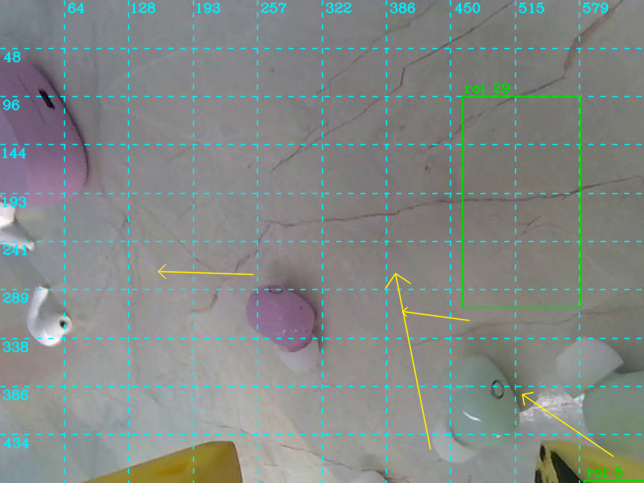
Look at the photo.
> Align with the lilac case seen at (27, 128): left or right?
left
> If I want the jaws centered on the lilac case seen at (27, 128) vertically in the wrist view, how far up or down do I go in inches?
up by 1.7
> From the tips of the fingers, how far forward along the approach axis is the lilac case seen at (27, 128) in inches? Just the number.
4.5
